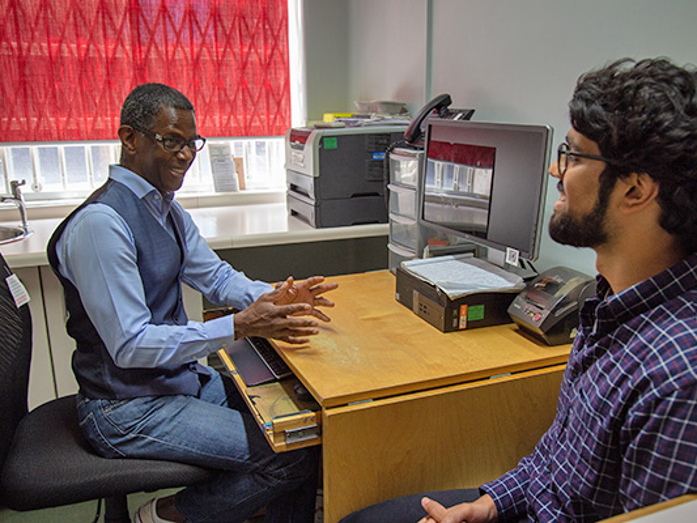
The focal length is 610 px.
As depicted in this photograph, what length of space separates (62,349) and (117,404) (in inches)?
33.7

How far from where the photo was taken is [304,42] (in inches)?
130

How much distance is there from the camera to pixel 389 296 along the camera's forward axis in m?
1.96

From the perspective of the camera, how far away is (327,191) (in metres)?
2.53

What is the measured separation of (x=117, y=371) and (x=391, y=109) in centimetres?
178

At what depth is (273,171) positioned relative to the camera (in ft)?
11.6

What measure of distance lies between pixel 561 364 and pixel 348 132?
4.46 ft

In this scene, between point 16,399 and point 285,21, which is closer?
point 16,399

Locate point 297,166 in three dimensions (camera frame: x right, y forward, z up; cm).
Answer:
(-22, 269, 42)

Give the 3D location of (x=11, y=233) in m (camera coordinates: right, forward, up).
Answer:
(-1.45, 2.64, 0.12)

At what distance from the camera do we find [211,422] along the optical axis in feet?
4.94

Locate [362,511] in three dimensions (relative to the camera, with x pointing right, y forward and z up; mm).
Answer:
(32, 1339, -552)

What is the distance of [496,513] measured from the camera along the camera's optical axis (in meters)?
1.19

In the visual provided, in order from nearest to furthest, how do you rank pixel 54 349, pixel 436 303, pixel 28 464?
pixel 28 464 < pixel 436 303 < pixel 54 349

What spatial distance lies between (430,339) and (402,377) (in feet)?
0.80

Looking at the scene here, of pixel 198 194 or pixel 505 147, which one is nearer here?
pixel 505 147

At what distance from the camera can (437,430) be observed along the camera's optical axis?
1393mm

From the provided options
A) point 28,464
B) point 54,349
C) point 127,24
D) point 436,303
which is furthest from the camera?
point 127,24

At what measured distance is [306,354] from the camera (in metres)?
1.51

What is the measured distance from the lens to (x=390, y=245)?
7.52 ft

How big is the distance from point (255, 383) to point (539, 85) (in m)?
1.28

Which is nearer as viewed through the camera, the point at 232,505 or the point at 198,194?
the point at 232,505

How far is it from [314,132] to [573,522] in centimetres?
181
